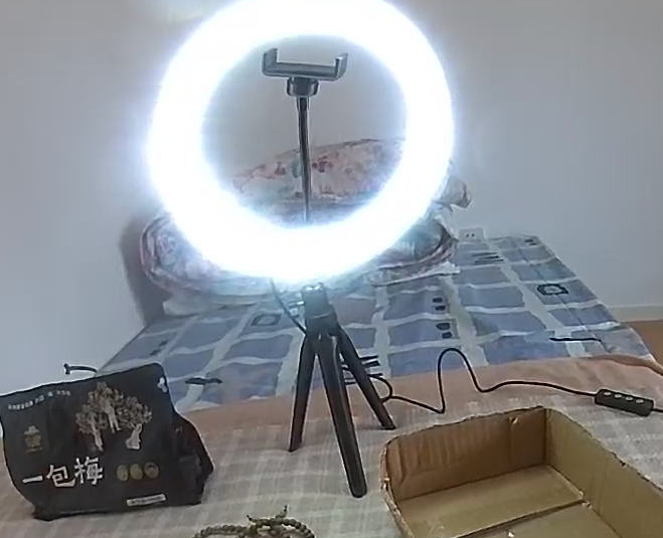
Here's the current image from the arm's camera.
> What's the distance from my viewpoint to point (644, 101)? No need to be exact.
168 cm
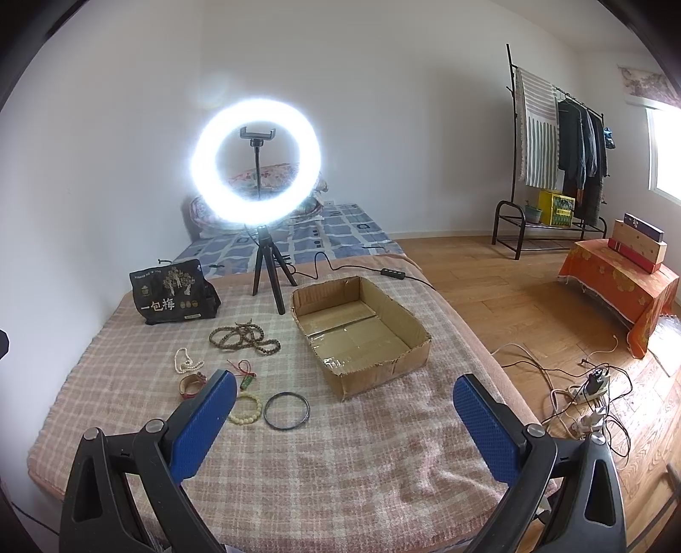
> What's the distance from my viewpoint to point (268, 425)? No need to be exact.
33 cm
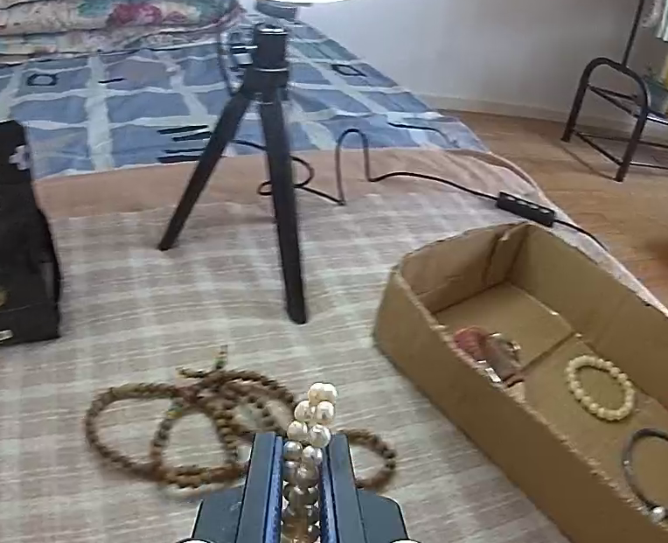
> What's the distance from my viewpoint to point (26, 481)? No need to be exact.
24 cm
